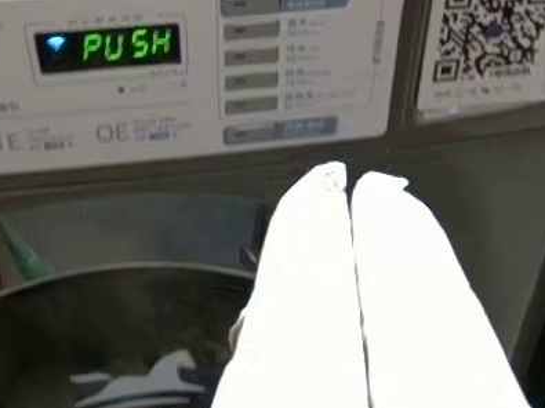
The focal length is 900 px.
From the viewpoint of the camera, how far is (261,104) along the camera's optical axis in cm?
49.7

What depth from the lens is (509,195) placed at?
597 millimetres

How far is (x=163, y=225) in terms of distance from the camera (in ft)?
1.827

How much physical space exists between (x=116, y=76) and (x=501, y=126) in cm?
23.3

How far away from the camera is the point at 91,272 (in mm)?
583

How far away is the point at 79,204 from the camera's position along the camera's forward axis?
0.533 metres

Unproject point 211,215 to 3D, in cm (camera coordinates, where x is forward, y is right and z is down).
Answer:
(55.8, -3.8, 0.8)

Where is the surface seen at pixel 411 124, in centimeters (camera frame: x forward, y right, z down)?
(53.2, 8.0, -4.6)

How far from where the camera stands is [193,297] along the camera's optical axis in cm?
62.4

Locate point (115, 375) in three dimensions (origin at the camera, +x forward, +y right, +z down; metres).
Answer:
(0.669, -0.118, 0.128)

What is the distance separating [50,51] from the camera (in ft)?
1.485

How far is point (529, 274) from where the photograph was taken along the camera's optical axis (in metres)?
0.666

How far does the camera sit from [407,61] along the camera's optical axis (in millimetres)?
502

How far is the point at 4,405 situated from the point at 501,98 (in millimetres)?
421
